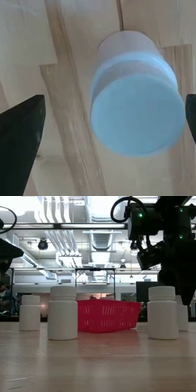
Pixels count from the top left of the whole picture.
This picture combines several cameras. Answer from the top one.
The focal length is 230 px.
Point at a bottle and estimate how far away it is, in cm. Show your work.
Pixel: (135, 101)
Edge pixels: (90, 93), (179, 92)
Span in pixels = sqrt((179 - 90)^2 + (93 - 92)^2) = 89 px
Real span ≈ 3.3 cm
Depth = focal length * real span / span in pixels = 230 * 3.3 / 89 = 8.5 cm
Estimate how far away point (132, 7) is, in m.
0.139
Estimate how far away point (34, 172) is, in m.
0.185
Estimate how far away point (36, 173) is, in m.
0.186
